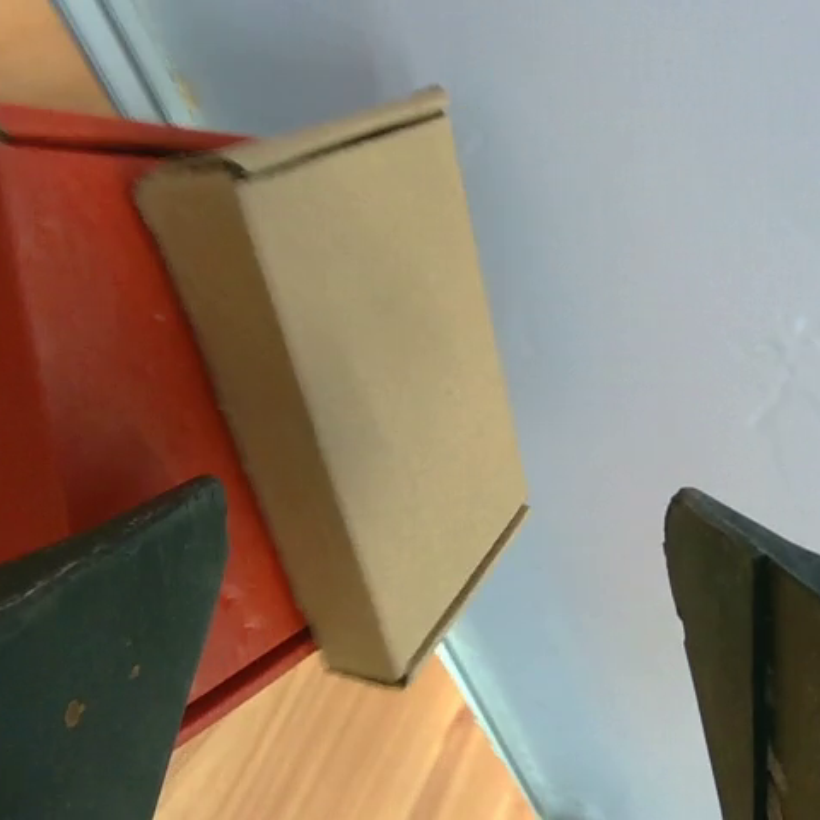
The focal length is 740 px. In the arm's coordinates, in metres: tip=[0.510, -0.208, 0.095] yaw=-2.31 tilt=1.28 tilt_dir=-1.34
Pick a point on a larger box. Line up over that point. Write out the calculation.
Larger box: pixel (29, 325)
Going straight down, the gripper lands at: (340, 489)
Error right in the picture ≈ -0.056 m
Error up in the picture ≈ 0.032 m
Picture right, in the arm's axes = (cos(yaw), sin(yaw)) = (cos(-2.31), sin(-2.31)) = (-0.674, -0.739)
Picture up, in the arm's axes = (-sin(yaw), cos(yaw)) = (0.739, -0.674)
Move = error right * picture right + error up * picture up = -0.056 * (-0.674, -0.739) + 0.032 * (0.739, -0.674) = (0.061, 0.020) m
Goal = tip + move = (0.510, -0.208) + (0.061, 0.020) = (0.571, -0.188) m
Distance to move = sqrt(0.061^2 + 0.020^2) = 0.064 m
Already lined up (within 0.02 m)? 0.064 >= 0.02, so no
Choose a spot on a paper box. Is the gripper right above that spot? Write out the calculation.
Paper box: pixel (345, 376)
Going straight down, the gripper lands at: (340, 489)
Error right in the picture ≈ -0.001 m
Error up in the picture ≈ 0.025 m
Picture right, in the arm's axes = (cos(yaw), sin(yaw)) = (cos(-2.31), sin(-2.31)) = (-0.674, -0.739)
Picture up, in the arm's axes = (-sin(yaw), cos(yaw)) = (0.739, -0.674)
Move = error right * picture right + error up * picture up = -0.001 * (-0.674, -0.739) + 0.025 * (0.739, -0.674) = (0.019, -0.016) m
Goal = tip + move = (0.510, -0.208) + (0.019, -0.016) = (0.529, -0.224) m
Distance to move = sqrt(0.019^2 + (-0.016)^2) = 0.025 m
Lined up (within 0.02 m)? 0.025 >= 0.02, so no
